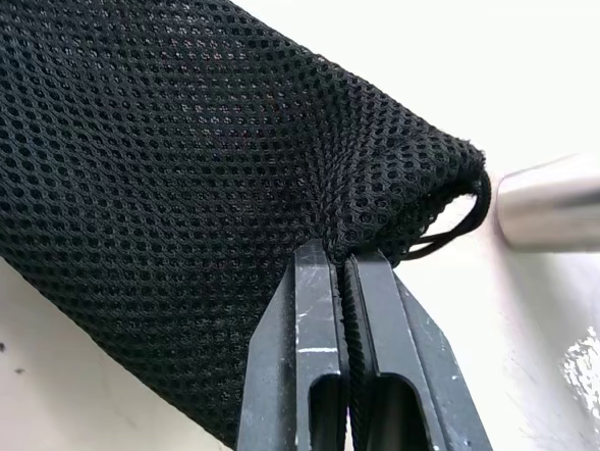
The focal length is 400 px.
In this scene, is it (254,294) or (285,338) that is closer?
(285,338)

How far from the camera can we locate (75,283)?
0.302 ft

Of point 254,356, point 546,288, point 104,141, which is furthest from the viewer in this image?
point 546,288

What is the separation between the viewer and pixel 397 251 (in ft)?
0.299

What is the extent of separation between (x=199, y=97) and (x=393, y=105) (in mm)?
55

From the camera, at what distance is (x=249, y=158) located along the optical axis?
11.4 centimetres

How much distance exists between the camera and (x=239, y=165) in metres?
0.114

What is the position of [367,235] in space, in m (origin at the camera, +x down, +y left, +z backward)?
(0.002, -0.014, -0.082)

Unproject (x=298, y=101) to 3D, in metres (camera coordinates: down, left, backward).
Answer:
(-0.036, 0.000, -0.117)

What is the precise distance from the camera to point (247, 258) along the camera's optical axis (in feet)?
0.354

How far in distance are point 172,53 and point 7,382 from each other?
4.15 inches

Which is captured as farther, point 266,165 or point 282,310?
point 266,165

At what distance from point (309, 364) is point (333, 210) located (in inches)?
1.45

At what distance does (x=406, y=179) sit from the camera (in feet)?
0.287

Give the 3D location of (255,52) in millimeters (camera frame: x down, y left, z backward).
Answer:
(-52, 13, -119)

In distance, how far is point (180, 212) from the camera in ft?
0.347

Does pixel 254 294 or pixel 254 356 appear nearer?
pixel 254 356

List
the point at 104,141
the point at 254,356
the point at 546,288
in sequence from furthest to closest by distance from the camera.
the point at 546,288 → the point at 104,141 → the point at 254,356

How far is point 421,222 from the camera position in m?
0.093

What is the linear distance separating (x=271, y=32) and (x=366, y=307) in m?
0.091

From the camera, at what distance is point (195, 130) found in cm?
11.3

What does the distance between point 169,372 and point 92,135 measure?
64 mm

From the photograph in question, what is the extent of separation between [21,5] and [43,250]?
67 mm
